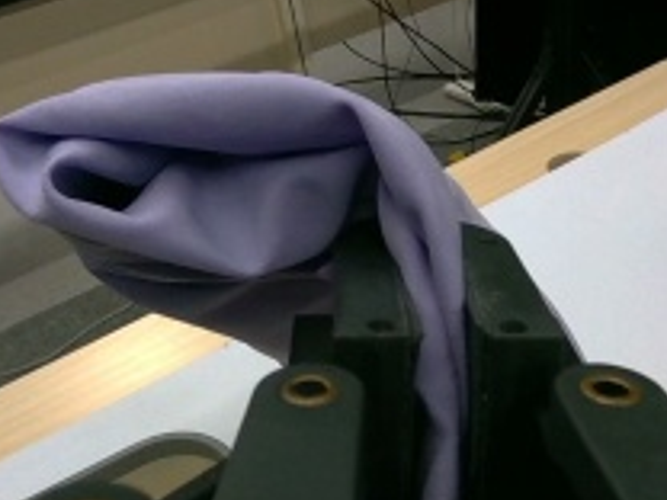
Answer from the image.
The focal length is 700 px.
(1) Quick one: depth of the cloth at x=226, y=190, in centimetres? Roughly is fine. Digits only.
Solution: 11
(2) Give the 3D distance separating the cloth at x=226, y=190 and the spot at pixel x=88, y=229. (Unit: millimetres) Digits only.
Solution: 22
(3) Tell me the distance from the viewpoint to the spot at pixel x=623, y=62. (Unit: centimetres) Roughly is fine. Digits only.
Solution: 151
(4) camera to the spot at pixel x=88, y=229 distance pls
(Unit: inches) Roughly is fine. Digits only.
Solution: 4
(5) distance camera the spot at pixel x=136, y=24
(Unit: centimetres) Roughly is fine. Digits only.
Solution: 158
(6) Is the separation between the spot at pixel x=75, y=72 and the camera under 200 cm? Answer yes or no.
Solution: Yes.
